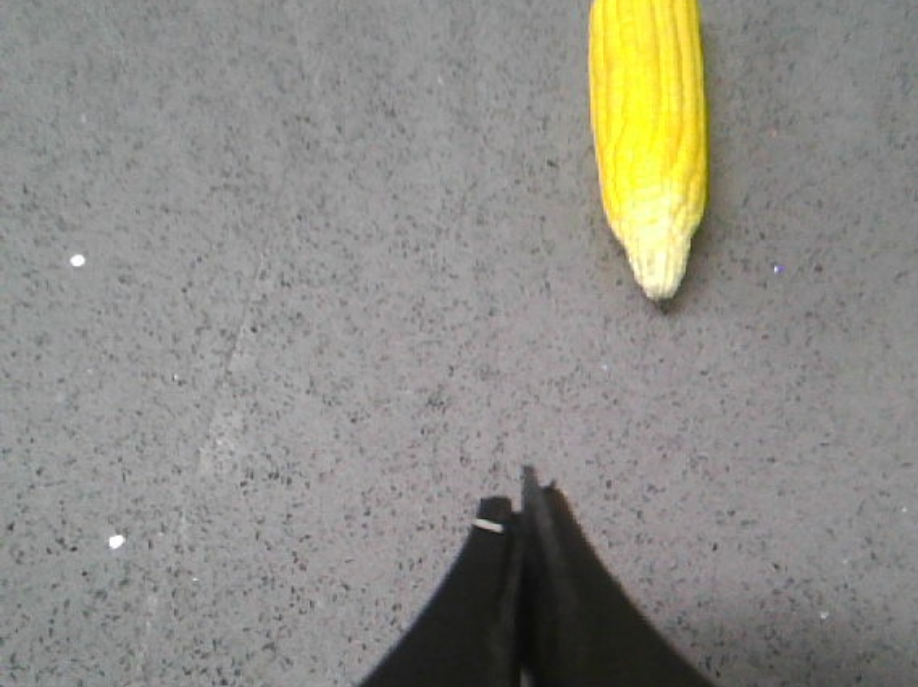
How far away from the viewer does the corn seen at 649,115 sit (inches)? Return JSON.
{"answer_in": 12.8}
Give me the in-plane correction for aiming the gripper at the corn seen at 649,115. Use inches. Return JSON. Positive means right and down.
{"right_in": 2.0, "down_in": -1.6}
